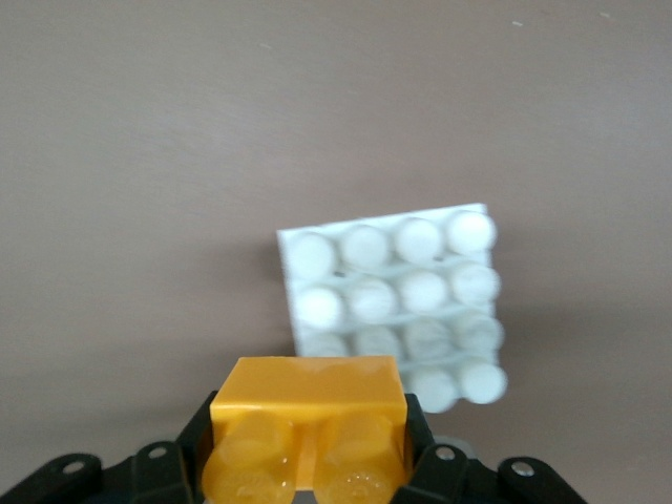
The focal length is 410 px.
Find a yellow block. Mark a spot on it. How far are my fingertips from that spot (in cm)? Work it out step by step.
Where the fingertips would meet: at (313, 410), depth ≈ 16.4 cm
Yellow block: at (316, 424), depth ≈ 12.5 cm
Forward = object depth − fingertip depth = 12.5 − 16.4 = -3.9 cm
Right of the fingertips ≈ 0.3 cm
Down from the fingertips ≈ -1.0 cm
Straight-line distance = √(forward² + right² + down²) = √((-3.9)² + 0.3² + (-1.0)²) = 4.0 cm
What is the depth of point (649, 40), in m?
0.256
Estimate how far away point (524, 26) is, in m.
0.247
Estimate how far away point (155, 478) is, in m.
0.097
